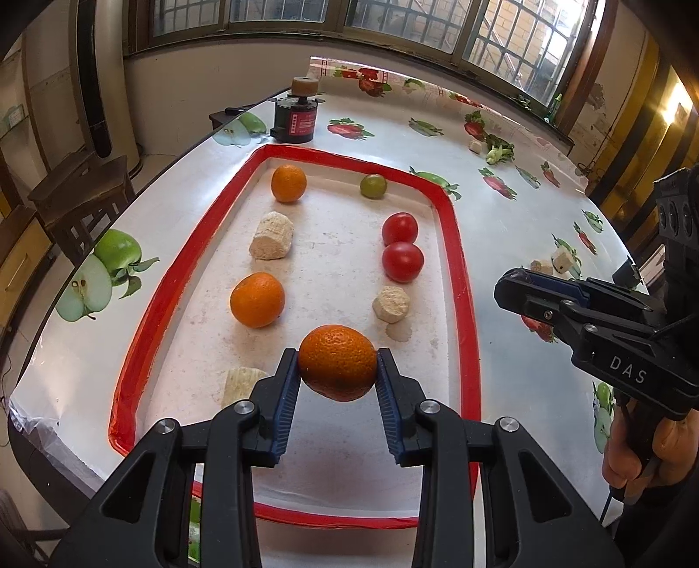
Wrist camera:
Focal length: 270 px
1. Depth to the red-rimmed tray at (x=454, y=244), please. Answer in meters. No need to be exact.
Its depth is about 0.22 meters.
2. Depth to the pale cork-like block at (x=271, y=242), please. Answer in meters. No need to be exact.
0.19 meters, roughly.
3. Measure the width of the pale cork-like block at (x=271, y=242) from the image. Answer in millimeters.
About 28 millimeters across.
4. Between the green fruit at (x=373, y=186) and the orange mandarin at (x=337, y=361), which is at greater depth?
The green fruit, I'd say.
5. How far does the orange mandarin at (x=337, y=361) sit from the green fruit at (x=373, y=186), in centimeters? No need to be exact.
I get 21 centimeters.
